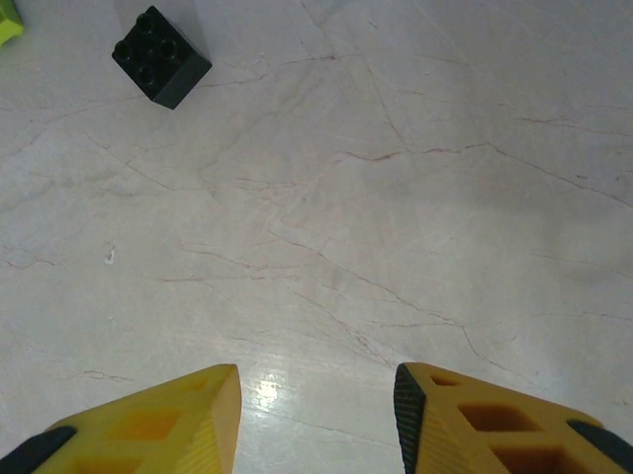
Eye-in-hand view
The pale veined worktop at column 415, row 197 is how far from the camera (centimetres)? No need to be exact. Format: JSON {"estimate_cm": 18}
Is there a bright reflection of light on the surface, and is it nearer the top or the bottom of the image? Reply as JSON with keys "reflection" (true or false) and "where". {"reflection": true, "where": "bottom"}
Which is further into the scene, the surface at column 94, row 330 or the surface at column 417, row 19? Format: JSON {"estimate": "surface at column 94, row 330"}
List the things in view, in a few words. black toy brick, part of a lime-green object, yellow gripper fingers, pale veined surface
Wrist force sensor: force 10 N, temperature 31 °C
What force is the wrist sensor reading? The wrist sensor is reading a force of 10 N.
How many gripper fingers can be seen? There are two gripper fingers in view.
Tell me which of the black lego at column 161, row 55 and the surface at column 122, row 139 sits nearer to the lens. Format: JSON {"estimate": "black lego at column 161, row 55"}
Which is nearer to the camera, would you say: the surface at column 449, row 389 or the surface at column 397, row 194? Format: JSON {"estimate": "surface at column 449, row 389"}
